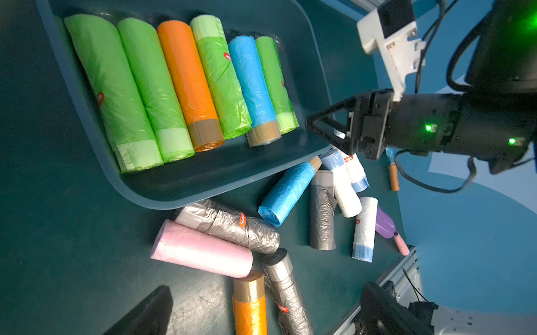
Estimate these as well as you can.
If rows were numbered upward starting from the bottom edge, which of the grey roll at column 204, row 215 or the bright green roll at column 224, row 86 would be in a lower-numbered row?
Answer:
the grey roll
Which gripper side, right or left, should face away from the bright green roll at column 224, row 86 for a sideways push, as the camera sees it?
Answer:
right
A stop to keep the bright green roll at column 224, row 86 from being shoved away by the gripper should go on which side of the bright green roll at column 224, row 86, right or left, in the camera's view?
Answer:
left
